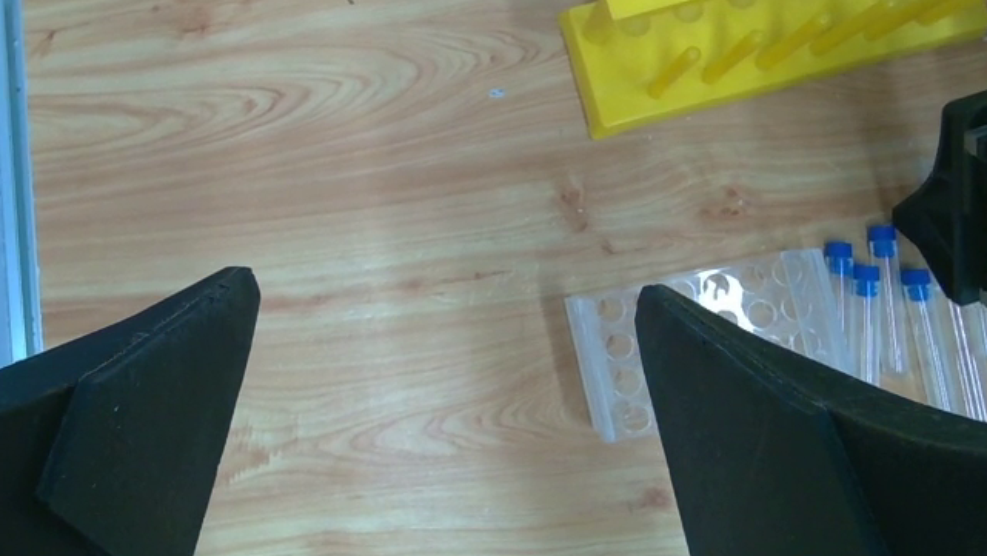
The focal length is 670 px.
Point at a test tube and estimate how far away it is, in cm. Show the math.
Position in the image: (881, 231)
Edge pixels: (881, 226), (896, 374)
Size in pixels = √((896 − 881)² + (374 − 226)²) = 149 px
Physical size ≈ 8.3 cm
Depth = focal length × physical size ÷ size in pixels = 670 × 8.3 ÷ 149 = 37.3 cm
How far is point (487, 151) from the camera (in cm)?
39.1
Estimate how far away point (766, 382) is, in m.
0.088
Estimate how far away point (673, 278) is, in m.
0.378
